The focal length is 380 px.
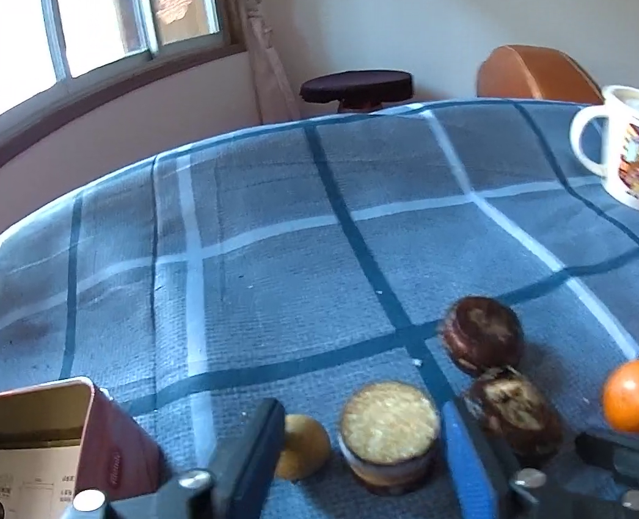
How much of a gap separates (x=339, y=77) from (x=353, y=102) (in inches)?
9.79

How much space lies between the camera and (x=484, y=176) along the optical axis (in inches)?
11.00

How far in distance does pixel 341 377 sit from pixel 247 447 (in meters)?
0.082

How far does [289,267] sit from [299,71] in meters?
2.394

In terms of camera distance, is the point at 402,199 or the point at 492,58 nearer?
the point at 402,199

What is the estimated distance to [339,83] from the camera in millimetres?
1815

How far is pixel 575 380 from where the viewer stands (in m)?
0.133

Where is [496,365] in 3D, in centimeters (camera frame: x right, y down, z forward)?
(7.1, 4.2, 13.5)

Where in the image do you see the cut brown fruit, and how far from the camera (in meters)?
(389, 438), 0.106 meters

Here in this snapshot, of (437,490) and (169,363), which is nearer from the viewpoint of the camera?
(437,490)

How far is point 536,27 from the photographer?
162.8 centimetres

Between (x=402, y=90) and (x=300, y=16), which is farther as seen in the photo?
(x=300, y=16)

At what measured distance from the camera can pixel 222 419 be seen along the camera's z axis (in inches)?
5.80

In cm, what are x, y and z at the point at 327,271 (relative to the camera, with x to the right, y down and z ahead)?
(0.4, 0.7, 21.8)

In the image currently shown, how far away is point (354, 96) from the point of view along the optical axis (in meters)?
1.791

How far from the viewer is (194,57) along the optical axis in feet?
5.159

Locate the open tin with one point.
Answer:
[38,402]

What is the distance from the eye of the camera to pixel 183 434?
14.3cm
